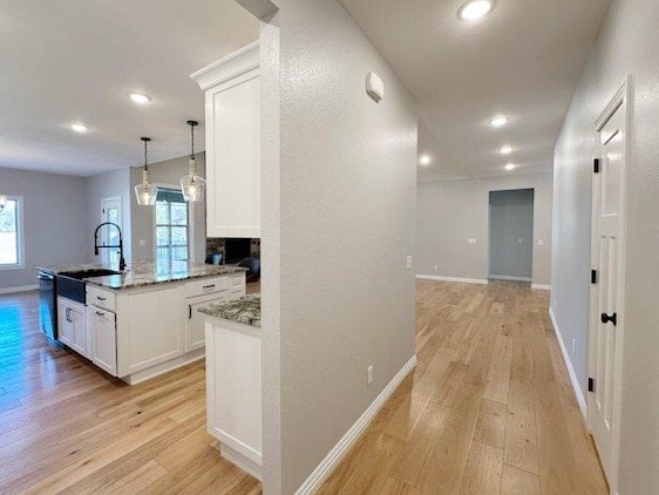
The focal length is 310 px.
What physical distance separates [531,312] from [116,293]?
565 cm

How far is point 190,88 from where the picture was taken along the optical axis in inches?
108

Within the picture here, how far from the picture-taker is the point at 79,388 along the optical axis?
261cm

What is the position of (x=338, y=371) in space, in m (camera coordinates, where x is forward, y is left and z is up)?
(1.83, -0.05, -0.71)

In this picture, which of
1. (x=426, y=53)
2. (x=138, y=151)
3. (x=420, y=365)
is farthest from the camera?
(x=138, y=151)

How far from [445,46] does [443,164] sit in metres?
4.35

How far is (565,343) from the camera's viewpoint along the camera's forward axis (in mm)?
3308

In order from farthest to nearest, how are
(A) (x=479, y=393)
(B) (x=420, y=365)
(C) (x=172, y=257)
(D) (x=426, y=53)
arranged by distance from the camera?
(C) (x=172, y=257)
(B) (x=420, y=365)
(A) (x=479, y=393)
(D) (x=426, y=53)

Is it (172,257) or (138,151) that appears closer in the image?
(138,151)

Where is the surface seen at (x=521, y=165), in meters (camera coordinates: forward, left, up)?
(6.27, -3.75, 1.61)

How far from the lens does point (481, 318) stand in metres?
4.79

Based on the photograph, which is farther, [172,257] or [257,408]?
[172,257]

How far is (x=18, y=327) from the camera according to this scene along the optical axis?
13.5 ft

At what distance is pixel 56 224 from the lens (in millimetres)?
6903

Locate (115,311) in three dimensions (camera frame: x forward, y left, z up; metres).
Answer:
(2.56, 1.80, -0.53)

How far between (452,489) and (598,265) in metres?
1.60

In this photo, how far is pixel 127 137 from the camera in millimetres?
4152

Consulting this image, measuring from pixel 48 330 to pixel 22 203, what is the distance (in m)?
4.81

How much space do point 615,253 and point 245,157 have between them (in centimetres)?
199

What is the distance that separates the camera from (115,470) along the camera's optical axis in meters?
1.74

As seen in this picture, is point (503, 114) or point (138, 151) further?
point (138, 151)

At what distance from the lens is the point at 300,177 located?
1.44m

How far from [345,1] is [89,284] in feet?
10.1
